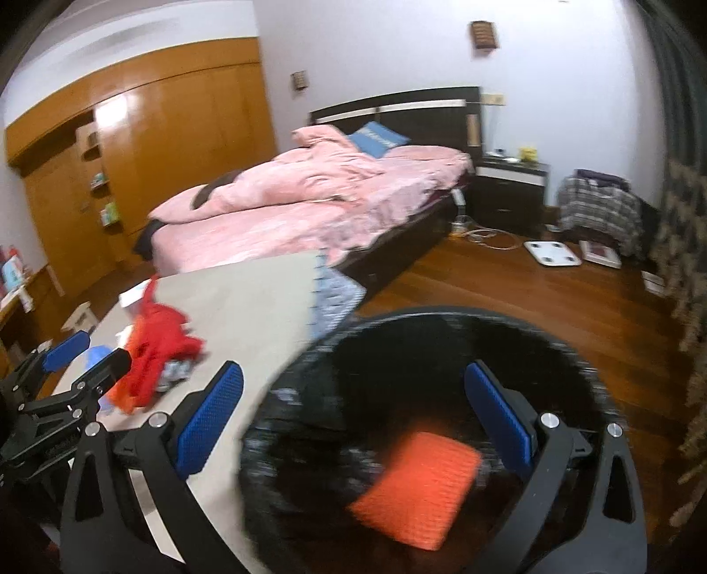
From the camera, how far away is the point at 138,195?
86.09 inches

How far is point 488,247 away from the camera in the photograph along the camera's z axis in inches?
57.85

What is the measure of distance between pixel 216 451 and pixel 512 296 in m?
1.233

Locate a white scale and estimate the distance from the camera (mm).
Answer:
(553,253), 1287 mm

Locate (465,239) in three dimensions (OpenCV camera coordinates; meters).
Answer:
(0.700, -0.320, 1.598)

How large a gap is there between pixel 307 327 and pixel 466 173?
1780 millimetres

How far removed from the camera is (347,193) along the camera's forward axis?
107.4 cm

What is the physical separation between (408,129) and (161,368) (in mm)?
2354

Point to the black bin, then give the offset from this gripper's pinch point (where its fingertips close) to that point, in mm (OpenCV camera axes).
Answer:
(442, 353), offset (105, 41, 179)

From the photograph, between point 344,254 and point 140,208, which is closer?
point 344,254

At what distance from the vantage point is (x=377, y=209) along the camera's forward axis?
1124 mm

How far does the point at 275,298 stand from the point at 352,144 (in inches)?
63.69

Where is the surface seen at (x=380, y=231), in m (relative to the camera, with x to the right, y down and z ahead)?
(0.113, -0.257, 1.168)

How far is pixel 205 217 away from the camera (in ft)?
4.086

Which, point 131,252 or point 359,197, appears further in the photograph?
point 131,252

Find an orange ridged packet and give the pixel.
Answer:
(420, 486)

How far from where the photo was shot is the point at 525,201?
4.590 ft

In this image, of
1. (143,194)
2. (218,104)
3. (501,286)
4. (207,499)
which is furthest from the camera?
(218,104)

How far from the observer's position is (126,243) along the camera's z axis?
2.295 meters

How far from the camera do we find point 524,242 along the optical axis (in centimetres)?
145.9
